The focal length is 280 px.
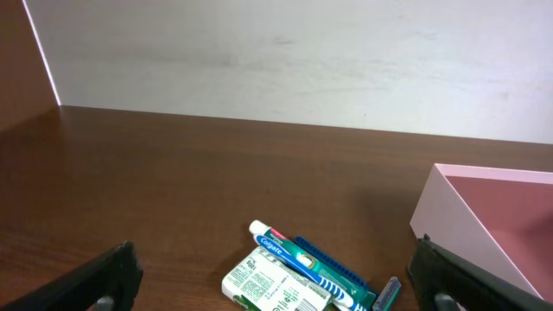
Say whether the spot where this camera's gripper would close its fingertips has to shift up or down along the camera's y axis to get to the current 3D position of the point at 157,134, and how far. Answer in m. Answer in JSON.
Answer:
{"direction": "up", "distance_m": 0.077}

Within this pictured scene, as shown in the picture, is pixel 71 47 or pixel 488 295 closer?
pixel 488 295

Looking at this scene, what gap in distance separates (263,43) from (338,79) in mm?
167

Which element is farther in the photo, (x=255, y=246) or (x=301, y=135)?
(x=301, y=135)

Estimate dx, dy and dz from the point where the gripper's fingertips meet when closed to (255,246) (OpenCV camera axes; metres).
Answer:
(-0.025, 0.069, 0.225)

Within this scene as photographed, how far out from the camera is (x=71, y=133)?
53.4 centimetres

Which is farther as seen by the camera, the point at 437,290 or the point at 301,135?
the point at 301,135

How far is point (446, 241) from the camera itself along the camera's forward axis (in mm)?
284

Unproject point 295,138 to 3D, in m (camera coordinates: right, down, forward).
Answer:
(0.035, -0.036, 0.563)

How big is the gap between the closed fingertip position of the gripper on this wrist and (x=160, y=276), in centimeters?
23.5

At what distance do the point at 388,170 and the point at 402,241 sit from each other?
0.538 ft

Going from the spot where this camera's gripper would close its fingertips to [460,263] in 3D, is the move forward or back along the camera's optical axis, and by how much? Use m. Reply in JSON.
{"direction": "back", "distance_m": 0.021}

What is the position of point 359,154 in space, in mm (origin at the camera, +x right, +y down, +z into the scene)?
(151, -4, 523)

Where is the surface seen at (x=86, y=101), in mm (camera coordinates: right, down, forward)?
(-440, -127, 641)

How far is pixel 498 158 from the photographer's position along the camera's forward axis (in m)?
0.539

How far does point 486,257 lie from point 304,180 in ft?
0.832

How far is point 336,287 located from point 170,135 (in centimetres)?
42.5

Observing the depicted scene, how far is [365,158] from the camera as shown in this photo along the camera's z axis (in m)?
0.511

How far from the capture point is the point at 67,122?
0.574 metres

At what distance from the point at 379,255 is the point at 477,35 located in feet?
1.507

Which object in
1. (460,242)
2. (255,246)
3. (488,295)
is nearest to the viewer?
(488,295)

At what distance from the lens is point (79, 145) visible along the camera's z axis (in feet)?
1.630

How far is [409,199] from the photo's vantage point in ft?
1.354

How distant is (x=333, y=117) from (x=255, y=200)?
0.309m

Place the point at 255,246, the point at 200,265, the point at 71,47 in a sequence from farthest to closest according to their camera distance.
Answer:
the point at 71,47 → the point at 255,246 → the point at 200,265

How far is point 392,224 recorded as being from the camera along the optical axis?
14.36 inches

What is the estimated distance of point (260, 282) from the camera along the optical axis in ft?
0.812
